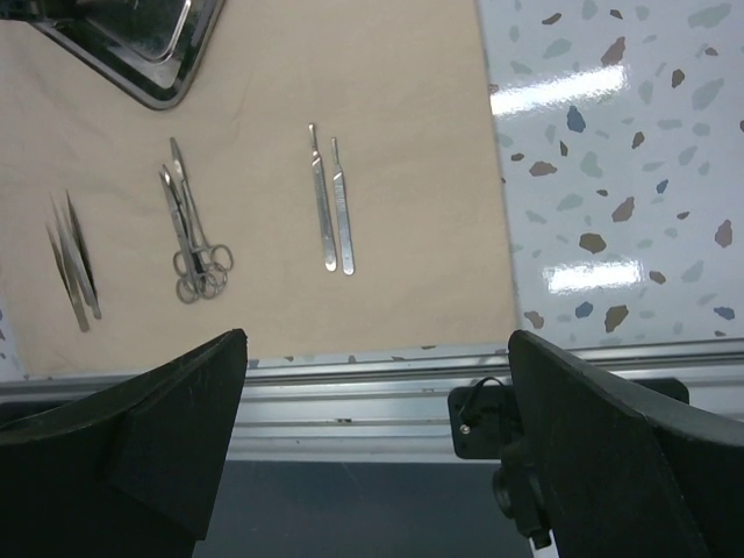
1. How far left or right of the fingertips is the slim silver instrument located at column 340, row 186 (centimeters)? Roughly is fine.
Left by 4 cm
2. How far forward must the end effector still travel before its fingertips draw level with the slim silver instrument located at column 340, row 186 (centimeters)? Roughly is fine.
25 cm
